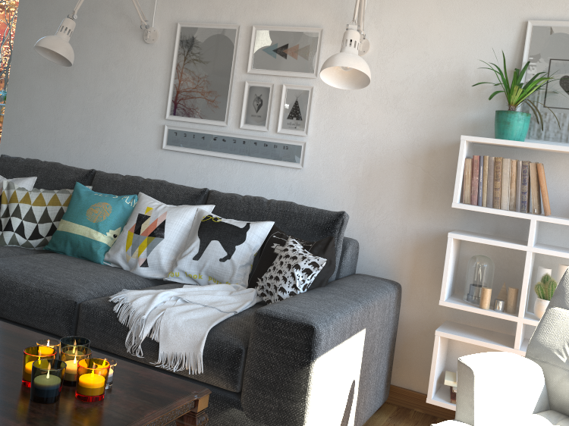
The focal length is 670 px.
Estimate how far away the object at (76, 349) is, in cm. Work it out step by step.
Opposite edges: (59, 349), (90, 349)
Physical span ≈ 8.4 cm
Apparent span = 90 - 59 = 31 px
Distance from the camera = focal length · physical span / apparent span = 670 · 8.4 / 31 = 181.5 cm
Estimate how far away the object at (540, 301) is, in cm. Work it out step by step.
Opposite edges: (542, 267), (539, 318)
Physical span ≈ 21.0 cm
Apparent span = √((542 - 539)² + (318 - 267)²) = 51 px
Distance from the camera = focal length · physical span / apparent span = 670 · 21.0 / 51 = 275.9 cm
